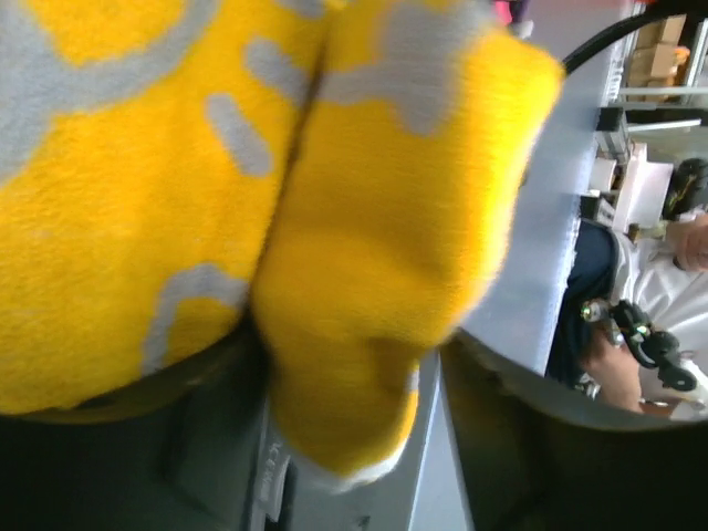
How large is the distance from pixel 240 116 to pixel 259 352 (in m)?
0.062

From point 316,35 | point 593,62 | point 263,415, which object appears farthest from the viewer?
point 593,62

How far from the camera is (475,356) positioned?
10.2 cm

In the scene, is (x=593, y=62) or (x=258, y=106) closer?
(x=258, y=106)

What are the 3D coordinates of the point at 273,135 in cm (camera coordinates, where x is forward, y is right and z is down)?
(10.6, -2.0, -3.3)

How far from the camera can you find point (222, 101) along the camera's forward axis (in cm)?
9.7

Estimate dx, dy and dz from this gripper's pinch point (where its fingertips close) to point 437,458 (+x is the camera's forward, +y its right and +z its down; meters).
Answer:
(0.154, 0.060, 0.114)

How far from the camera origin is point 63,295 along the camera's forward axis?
0.081 meters

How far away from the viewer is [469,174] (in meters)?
0.092

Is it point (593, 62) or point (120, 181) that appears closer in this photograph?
point (120, 181)

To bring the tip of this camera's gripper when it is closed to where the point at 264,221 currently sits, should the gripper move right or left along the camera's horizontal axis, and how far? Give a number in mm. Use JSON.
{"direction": "left", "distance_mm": 21}

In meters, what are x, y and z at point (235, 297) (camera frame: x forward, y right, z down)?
(0.111, -0.031, 0.007)

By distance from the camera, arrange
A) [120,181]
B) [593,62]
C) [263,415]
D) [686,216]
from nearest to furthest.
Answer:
[120,181]
[263,415]
[593,62]
[686,216]

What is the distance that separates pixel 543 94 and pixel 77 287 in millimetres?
105

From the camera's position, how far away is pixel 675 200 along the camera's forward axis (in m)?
0.729

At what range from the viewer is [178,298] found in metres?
0.100

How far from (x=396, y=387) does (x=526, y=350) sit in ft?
1.367

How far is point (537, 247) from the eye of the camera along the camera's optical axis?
1.348ft

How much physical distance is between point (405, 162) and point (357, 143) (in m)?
0.013

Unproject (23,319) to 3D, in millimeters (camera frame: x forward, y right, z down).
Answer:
(77, -60, 9)

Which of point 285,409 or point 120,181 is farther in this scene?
point 285,409

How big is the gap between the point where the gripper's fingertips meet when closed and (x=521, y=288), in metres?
0.292

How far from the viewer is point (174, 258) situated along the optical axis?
0.096m

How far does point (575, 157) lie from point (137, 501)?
518mm

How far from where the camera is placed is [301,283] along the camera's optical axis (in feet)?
0.349

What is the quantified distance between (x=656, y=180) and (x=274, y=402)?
0.812 meters

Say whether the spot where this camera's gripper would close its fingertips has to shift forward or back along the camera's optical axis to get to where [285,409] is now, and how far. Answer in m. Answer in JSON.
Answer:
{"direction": "back", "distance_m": 0.027}
